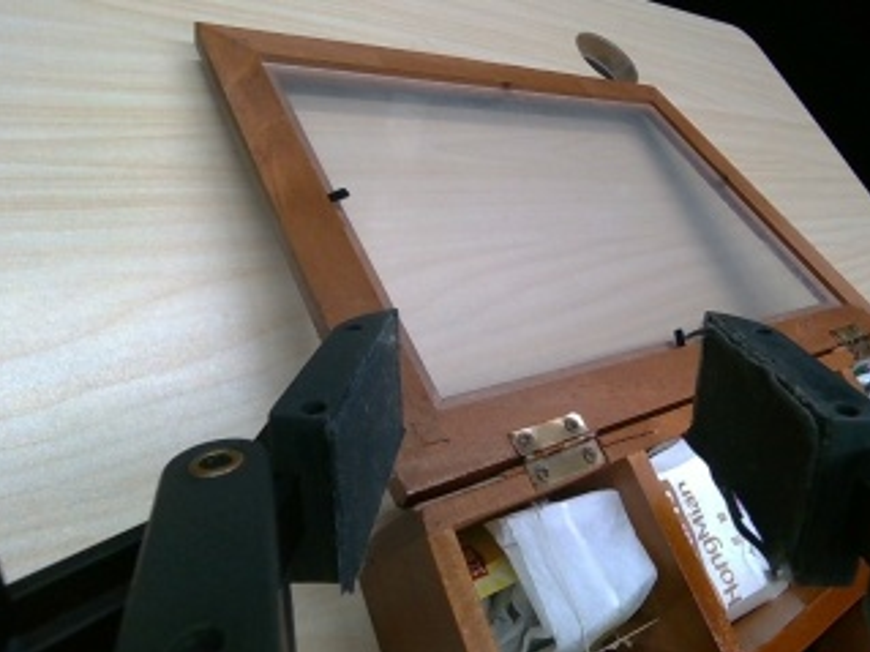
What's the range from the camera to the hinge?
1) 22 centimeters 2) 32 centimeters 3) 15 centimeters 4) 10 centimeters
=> 3
